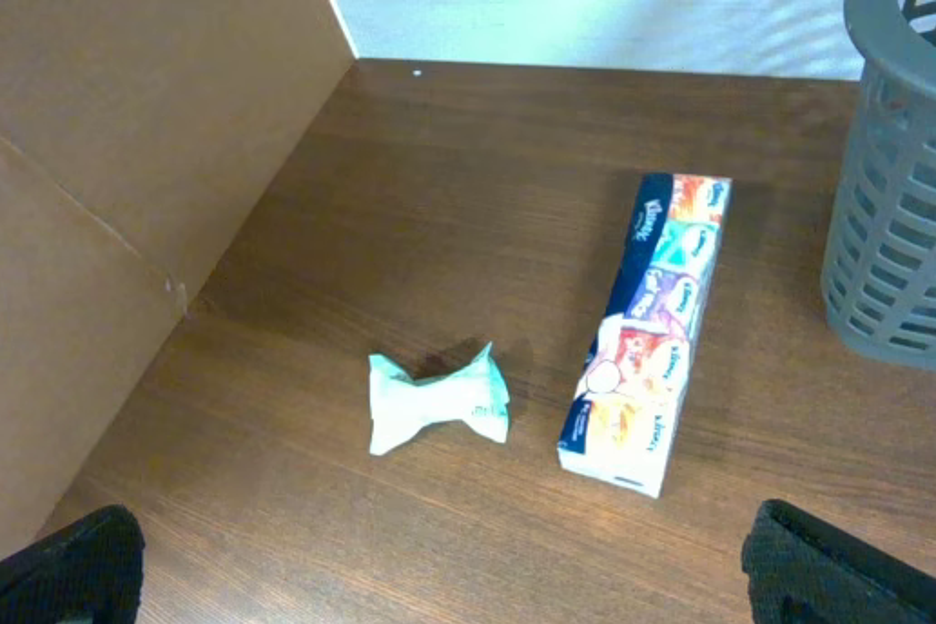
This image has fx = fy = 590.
[request] What about the basket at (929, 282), within 90 centimeters of the jaw tips? Answer yes or no.
[reply] yes
[request] You're trying to reach the colourful long box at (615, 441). Move left or right?
[reply] That's right.
[request] How far forward is the colourful long box, measured from the fingertips along where the gripper points? [cm]
[reply] Close to 26.0 centimeters.
